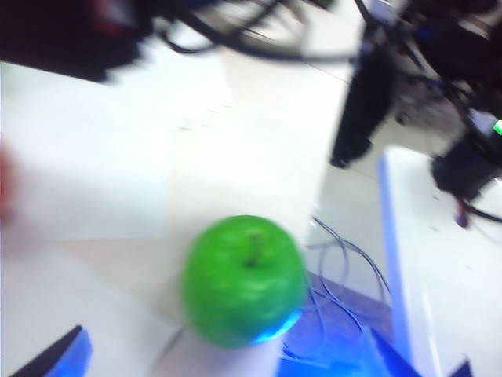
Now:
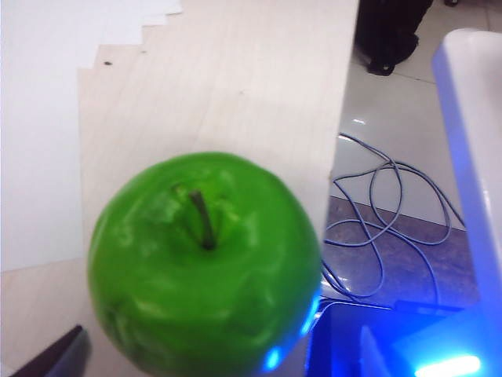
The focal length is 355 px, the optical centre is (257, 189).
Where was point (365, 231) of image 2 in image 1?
[313, 298]
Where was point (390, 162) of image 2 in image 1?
[339, 239]
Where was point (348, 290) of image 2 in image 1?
[292, 351]
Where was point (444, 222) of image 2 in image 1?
[379, 297]
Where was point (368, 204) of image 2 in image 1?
[317, 274]
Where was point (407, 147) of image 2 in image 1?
[354, 229]
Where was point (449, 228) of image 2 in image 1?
[383, 304]
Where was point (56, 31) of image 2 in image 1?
[156, 104]
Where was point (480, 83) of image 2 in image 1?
[404, 182]
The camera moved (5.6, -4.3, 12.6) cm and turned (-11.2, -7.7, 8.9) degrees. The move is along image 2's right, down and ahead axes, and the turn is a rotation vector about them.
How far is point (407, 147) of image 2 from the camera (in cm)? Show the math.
Match in image 1: (354, 229)
Lens distortion: small
Without the rotation = (354, 229) rotated by (11.2, 7.7, -8.9) degrees = (408, 140)
Shift in y = 140 - 147 = -7 px, too small to triangulate
Depth by eye: about 122.6 cm
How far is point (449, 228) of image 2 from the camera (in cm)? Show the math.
Match in image 1: (383, 304)
Lens distortion: small
Without the rotation = (383, 304) rotated by (11.2, 7.7, -8.9) degrees = (445, 211)
Shift in y = 211 - 228 = -17 px
Pixels from centre = 211 - 189 = 22 px
Depth = (focal length * move down - pixels from centre * move ahead) / shift = (355 * (-4.3) - 22 * 12.6) / (-17) = (-1526.5 - 277.2) / (-17) = -1803.7 / (-17) = 106.1 cm
